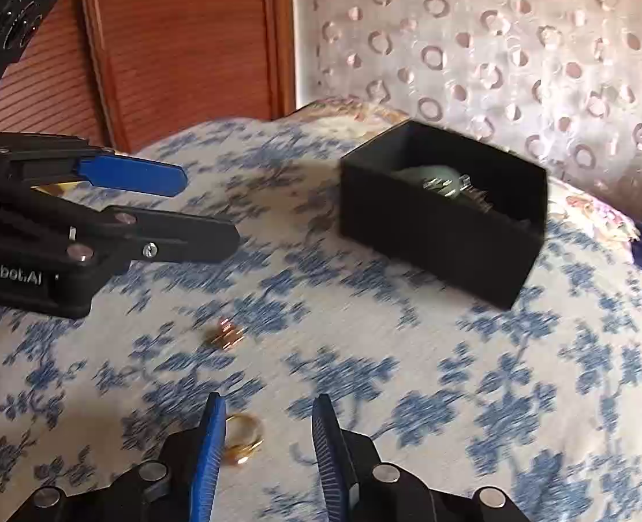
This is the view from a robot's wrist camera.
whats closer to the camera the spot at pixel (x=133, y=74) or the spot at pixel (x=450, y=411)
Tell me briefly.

It looks like the spot at pixel (x=450, y=411) is nearer.

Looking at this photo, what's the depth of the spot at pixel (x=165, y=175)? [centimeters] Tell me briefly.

Estimated at 18.0 centimetres.

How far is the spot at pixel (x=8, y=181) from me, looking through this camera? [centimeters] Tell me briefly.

That's 7.6 centimetres.

